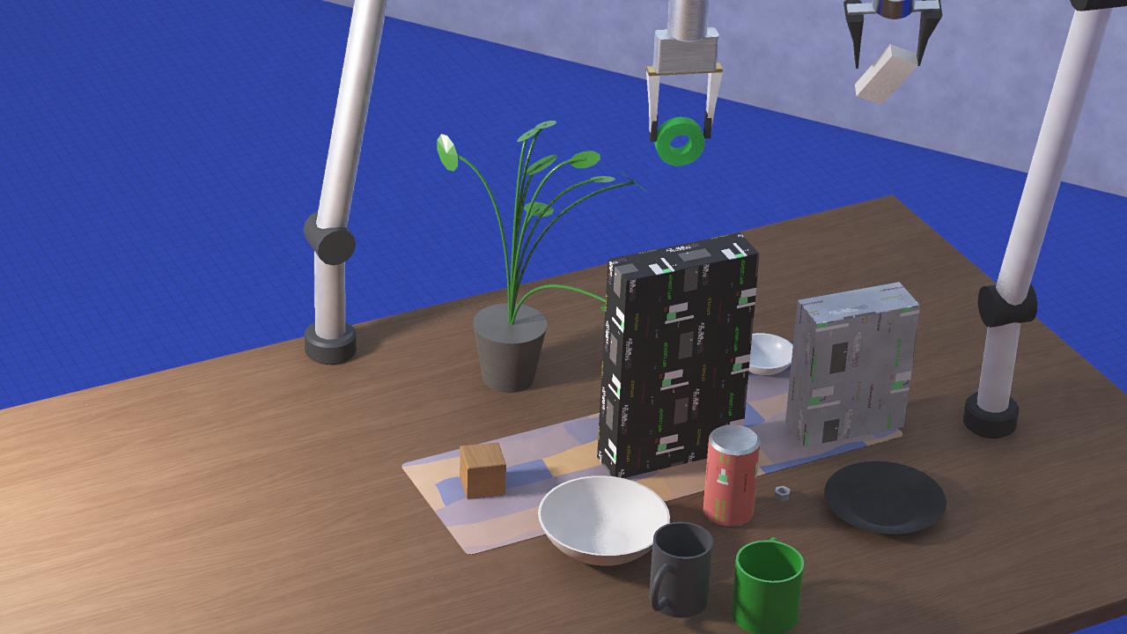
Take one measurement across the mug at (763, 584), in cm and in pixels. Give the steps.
Real span ≈ 8.2 cm
Opposite edges: (733, 582), (800, 588)
Span in pixels = √((800 - 733)² + (588 - 582)²) = 67 px
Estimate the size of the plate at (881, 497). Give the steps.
Real span ≈ 15.8 cm
Opposite edges: (825, 497), (945, 497)
Span in pixels = 945 - 825 = 120 px
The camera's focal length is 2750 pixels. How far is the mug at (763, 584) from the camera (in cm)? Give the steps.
Depth = focal length × real span / span in pixels = 2750 × 8.2 / 67 = 336.6 cm
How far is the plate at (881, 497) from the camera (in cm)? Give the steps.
Depth = focal length × real span / span in pixels = 2750 × 15.8 / 120 = 362.1 cm
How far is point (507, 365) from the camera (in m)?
3.771
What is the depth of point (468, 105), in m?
6.348
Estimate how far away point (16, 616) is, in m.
3.362
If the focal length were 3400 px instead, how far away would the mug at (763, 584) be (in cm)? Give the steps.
Depth = focal length × real span / span in pixels = 3400 × 8.2 / 67 = 416.1 cm
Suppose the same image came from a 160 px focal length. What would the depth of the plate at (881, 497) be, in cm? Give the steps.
Depth = focal length × real span / span in pixels = 160 × 15.8 / 120 = 21.1 cm
